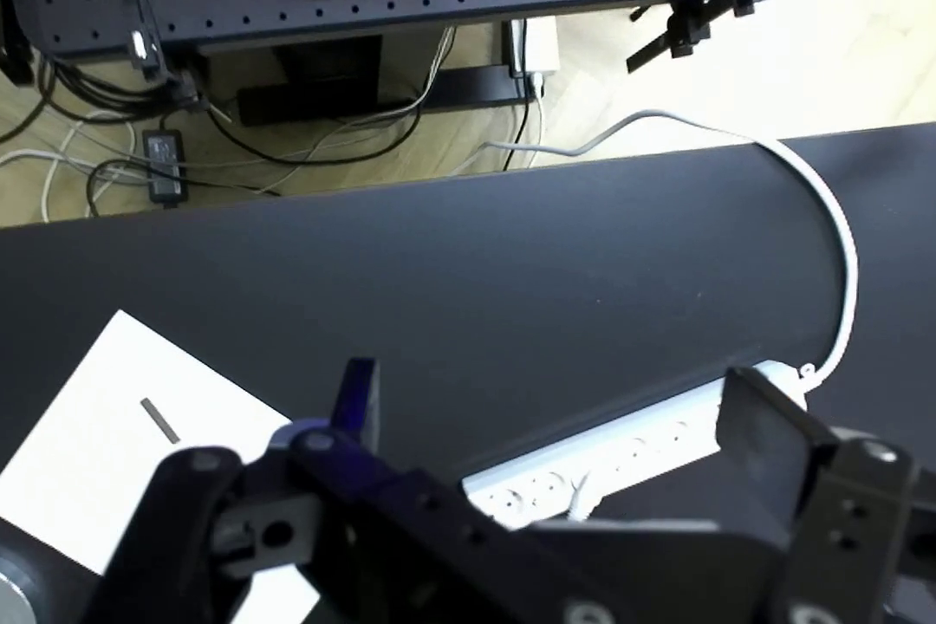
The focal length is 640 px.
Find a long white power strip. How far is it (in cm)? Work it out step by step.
Position in the image: (658, 438)
Edges: (591, 429), (615, 491)
Size in pixels = √((615 − 591)² + (491 − 429)²) = 66 px
Physical size ≈ 5.9 cm
Depth = focal length × physical size / size in pixels = 640 × 5.9 / 66 = 57.2 cm
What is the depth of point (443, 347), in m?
0.586
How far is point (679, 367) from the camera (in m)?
0.610
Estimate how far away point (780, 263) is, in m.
0.607
